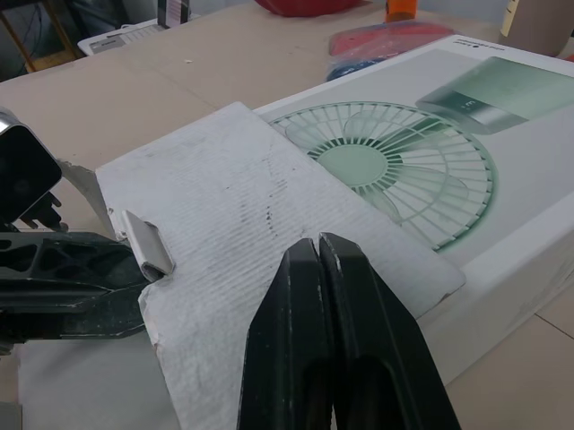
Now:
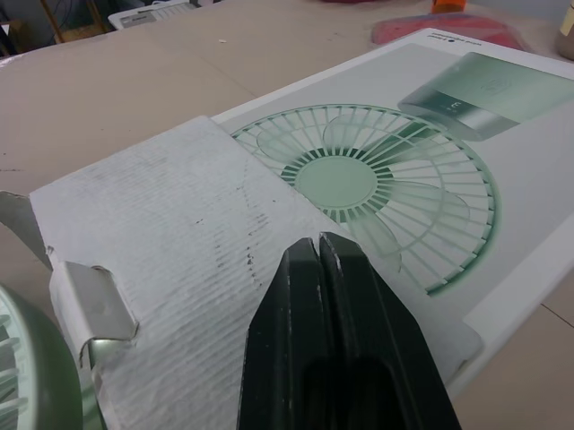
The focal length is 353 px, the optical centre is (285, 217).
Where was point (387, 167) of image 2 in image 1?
[399, 155]
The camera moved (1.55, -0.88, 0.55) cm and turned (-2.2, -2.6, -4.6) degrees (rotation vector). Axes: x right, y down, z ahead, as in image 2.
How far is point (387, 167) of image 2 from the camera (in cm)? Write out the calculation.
Match in image 1: (399, 155)
Lens distortion: small
With the camera's turn undone = (399, 155) rotated by (2.2, 2.6, 4.6) degrees = (423, 150)
Shift in x = 423 - 387 = 36 px
Pixels from centre = 423 - 285 = 138 px
Depth = (focal length · move right - pixels from centre · move ahead) / shift = (353 · 1.55 - 138 · 0.55) / 36 = (547.15 - 75.9) / 36 = 471.25 / 36 = 13.1 cm
